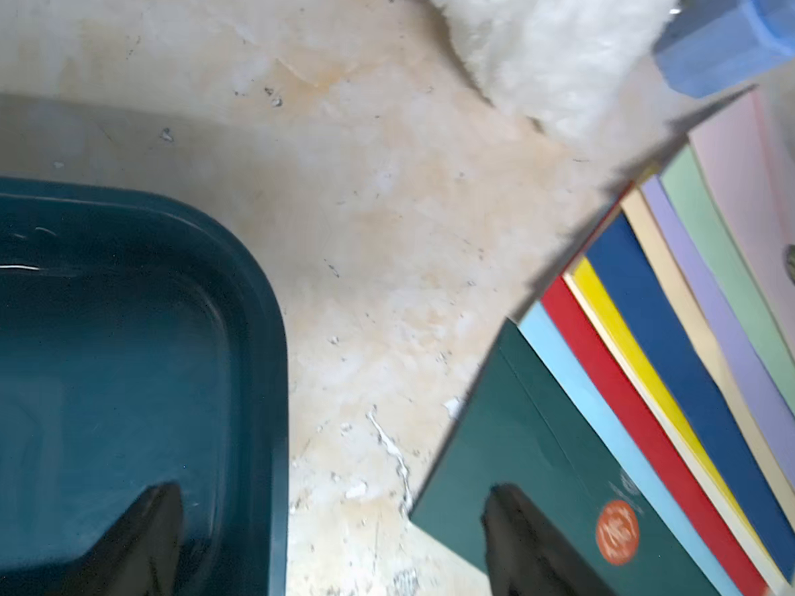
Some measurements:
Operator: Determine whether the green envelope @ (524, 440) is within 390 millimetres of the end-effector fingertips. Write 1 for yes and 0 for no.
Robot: 1
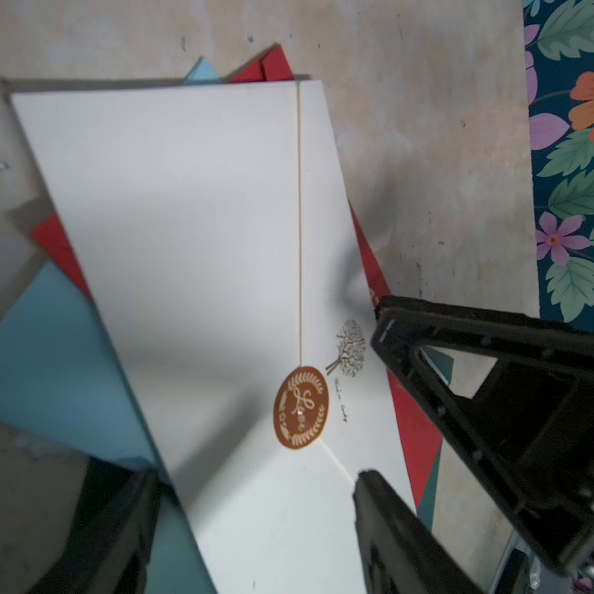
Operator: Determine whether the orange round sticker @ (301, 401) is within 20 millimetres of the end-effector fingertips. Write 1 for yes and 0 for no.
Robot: 0
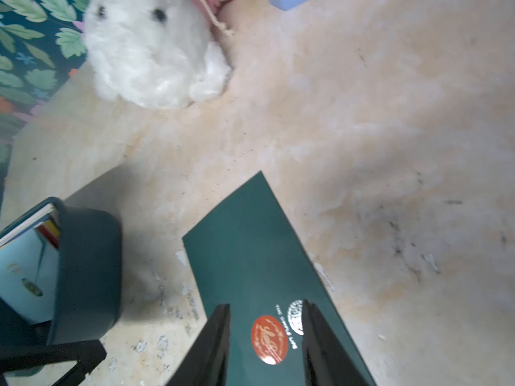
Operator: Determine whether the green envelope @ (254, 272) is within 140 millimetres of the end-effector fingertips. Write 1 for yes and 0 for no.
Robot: 1
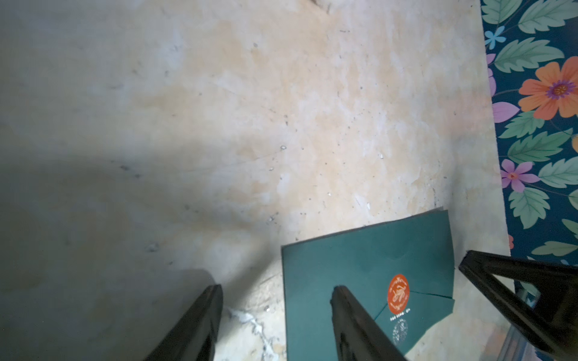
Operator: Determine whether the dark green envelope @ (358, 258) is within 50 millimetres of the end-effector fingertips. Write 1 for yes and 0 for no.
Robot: 0
